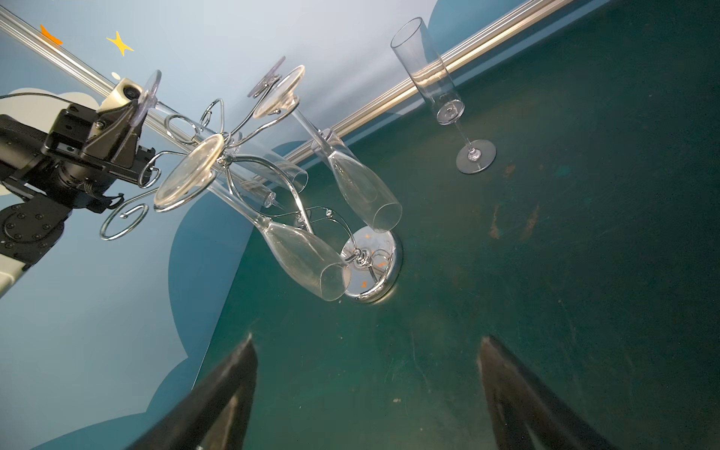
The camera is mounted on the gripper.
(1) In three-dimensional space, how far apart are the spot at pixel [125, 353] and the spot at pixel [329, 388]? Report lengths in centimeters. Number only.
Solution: 59
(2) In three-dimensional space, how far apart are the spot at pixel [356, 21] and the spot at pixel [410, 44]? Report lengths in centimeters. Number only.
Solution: 29
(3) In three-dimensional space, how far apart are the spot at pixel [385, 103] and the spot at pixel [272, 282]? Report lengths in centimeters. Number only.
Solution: 53
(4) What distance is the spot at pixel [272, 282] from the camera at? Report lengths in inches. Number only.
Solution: 27
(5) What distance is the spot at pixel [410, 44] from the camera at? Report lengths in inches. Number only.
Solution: 13
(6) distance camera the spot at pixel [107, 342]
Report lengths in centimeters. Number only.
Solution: 62
